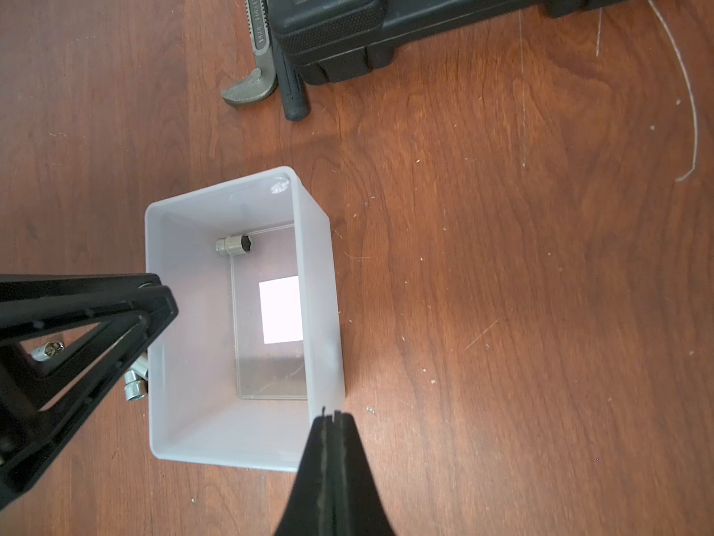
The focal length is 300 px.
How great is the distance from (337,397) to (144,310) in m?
0.118

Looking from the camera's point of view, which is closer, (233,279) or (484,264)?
(484,264)

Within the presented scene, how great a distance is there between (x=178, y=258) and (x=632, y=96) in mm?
302

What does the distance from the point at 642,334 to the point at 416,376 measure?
12.7 centimetres

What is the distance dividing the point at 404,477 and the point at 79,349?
0.198 m

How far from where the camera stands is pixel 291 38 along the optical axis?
7.11 inches

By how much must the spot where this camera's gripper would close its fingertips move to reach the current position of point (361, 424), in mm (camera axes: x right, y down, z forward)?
(9, 52, 116)

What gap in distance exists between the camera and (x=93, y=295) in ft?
0.359

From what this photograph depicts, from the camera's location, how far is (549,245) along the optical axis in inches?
7.68

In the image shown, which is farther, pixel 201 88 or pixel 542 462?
pixel 201 88

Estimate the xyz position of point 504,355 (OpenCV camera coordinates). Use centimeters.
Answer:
(9.1, 5.1, 19.6)

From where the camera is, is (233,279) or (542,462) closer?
(542,462)

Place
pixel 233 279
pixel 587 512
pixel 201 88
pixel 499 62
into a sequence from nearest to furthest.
pixel 587 512 < pixel 499 62 < pixel 233 279 < pixel 201 88

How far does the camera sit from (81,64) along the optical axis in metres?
0.333

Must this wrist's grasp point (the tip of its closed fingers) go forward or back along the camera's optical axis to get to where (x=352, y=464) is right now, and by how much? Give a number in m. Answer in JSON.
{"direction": "back", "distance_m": 0.023}

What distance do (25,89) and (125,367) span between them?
19.52 inches

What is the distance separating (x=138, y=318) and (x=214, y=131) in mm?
195

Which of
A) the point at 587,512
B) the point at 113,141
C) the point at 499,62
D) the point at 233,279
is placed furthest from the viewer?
the point at 113,141

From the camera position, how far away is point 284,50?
0.193m

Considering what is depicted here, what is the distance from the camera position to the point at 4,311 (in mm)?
86

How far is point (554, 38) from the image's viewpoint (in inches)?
7.86

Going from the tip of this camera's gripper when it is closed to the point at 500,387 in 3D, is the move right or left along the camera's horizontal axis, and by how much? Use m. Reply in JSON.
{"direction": "right", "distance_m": 0.095}

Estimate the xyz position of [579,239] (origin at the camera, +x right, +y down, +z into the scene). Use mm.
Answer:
(133, -16, 192)

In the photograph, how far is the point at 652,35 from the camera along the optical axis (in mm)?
190

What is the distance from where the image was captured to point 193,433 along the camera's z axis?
0.189 metres

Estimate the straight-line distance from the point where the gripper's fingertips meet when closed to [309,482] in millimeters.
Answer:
30

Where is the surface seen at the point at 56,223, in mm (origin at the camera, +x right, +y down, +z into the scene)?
(-352, -48, 325)
